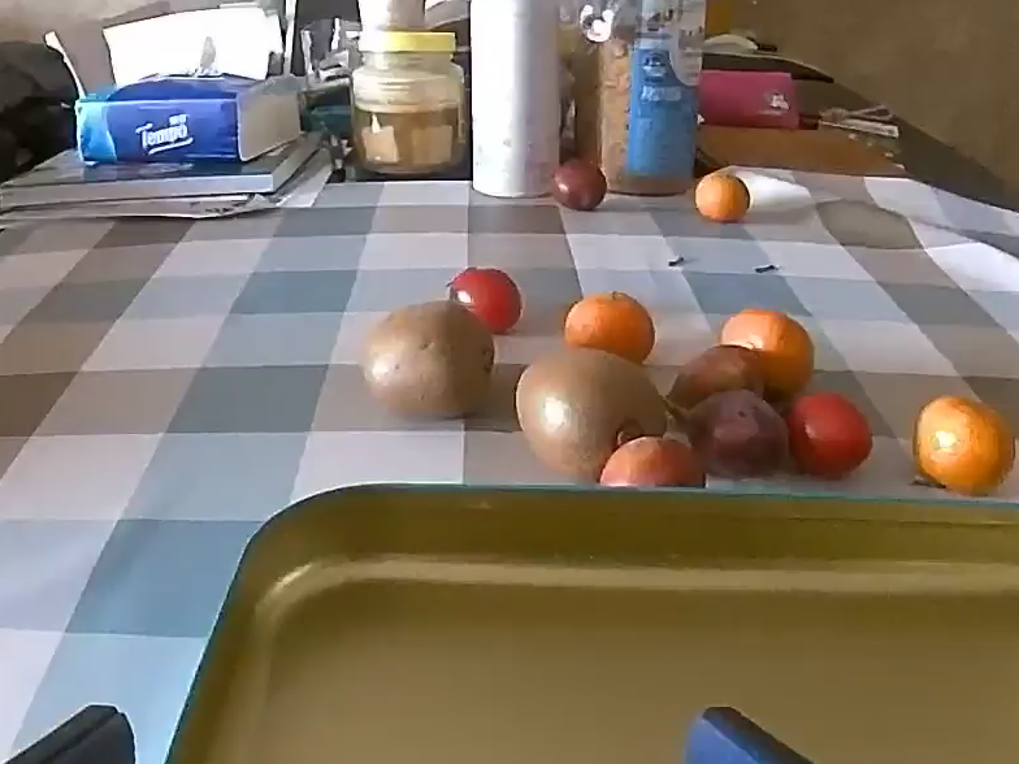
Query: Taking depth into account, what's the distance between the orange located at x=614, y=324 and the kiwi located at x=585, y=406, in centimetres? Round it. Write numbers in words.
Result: Ten centimetres.
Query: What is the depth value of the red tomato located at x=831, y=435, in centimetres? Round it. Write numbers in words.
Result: Thirty-six centimetres.
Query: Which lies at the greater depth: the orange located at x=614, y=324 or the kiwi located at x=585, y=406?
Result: The orange.
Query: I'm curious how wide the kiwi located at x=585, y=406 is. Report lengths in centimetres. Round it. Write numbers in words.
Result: Five centimetres.
